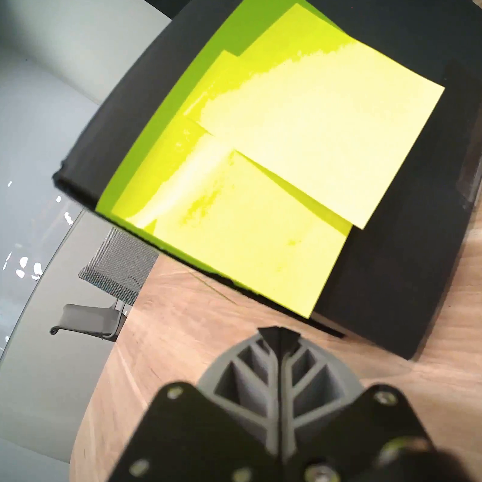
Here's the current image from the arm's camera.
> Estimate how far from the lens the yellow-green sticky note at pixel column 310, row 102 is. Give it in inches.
4.3 in
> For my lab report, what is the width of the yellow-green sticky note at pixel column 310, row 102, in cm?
7.6 cm
